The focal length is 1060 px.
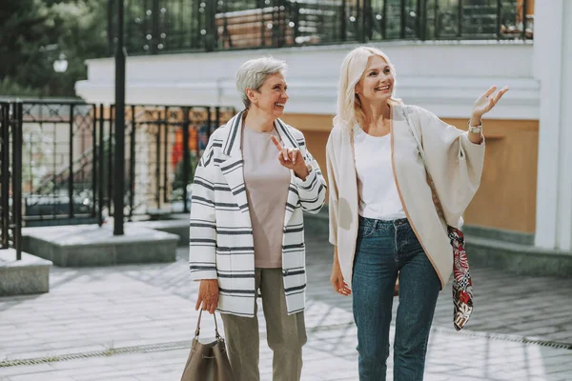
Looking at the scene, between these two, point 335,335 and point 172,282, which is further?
point 172,282

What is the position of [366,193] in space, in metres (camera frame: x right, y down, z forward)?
(0.38, 0.02, 4.97)

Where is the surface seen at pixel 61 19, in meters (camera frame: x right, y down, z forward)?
(-8.01, -6.10, 37.91)

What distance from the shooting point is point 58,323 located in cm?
845

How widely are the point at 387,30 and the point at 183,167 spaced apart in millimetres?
4608

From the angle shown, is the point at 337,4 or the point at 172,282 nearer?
the point at 172,282

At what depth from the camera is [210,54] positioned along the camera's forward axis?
1634cm

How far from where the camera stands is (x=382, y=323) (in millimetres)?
4992

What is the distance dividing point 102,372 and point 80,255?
4586 mm

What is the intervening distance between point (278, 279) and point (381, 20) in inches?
349

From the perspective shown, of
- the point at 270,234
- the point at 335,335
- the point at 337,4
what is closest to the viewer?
the point at 270,234

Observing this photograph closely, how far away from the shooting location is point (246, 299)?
5.03 meters

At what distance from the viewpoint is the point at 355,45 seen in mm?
13266

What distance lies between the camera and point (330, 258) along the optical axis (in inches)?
483

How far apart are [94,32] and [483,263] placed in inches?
1153

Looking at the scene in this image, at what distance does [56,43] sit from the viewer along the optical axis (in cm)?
3897

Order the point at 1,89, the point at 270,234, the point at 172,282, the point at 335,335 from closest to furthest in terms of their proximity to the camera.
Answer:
the point at 270,234
the point at 335,335
the point at 172,282
the point at 1,89

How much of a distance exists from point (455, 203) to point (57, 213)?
29.0 feet

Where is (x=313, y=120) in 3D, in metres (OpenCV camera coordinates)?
(0.35, -0.89, 13.55)

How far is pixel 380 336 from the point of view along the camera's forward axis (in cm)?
499

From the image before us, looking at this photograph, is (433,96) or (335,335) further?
(433,96)

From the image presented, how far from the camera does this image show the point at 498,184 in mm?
11859

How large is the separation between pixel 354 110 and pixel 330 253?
25.3 feet
